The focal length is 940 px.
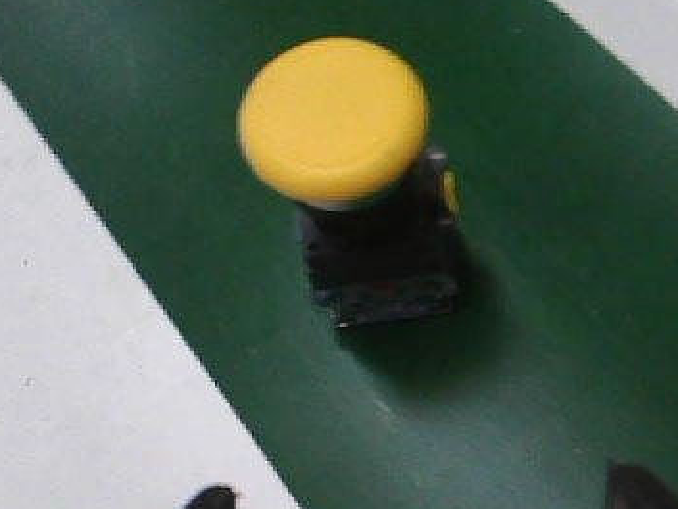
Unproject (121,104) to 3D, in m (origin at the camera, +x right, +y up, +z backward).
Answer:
(-0.065, 0.045, -0.295)

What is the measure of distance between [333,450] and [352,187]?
7.6 cm

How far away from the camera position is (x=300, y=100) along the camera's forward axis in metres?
0.195

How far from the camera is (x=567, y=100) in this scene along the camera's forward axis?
265 mm

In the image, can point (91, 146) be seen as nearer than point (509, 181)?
No

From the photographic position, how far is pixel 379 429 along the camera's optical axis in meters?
0.232

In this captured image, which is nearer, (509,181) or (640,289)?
(640,289)

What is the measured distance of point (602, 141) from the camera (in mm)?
257

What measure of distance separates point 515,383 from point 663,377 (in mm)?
36

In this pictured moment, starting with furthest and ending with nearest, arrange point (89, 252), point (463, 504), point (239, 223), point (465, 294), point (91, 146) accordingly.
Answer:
point (89, 252)
point (91, 146)
point (239, 223)
point (465, 294)
point (463, 504)

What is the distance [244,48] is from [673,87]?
0.509ft

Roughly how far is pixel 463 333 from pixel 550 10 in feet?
0.348

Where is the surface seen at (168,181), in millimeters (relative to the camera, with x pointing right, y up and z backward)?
(-49, 21, -279)

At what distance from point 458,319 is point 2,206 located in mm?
209

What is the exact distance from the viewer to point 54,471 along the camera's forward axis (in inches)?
12.58

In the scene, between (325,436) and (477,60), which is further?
(477,60)

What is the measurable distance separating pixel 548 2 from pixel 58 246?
0.197m

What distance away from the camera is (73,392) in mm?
331

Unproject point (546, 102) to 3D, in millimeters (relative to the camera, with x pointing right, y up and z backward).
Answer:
(59, 43, -266)

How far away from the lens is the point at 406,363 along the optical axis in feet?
0.783

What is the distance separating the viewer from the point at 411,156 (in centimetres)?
19.1

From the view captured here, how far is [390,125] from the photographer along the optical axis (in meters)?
0.189

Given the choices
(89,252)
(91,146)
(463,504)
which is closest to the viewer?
(463,504)
